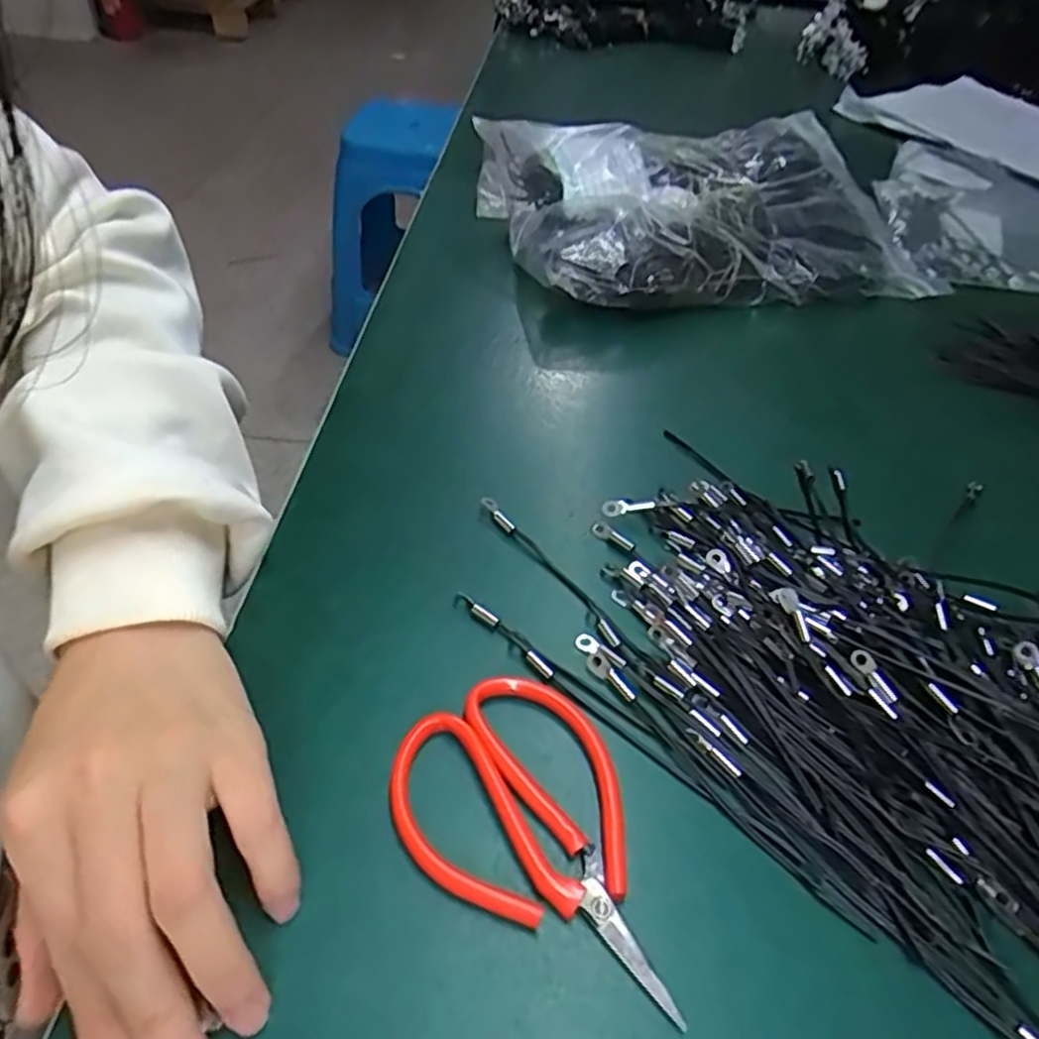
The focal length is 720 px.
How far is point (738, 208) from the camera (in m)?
0.494
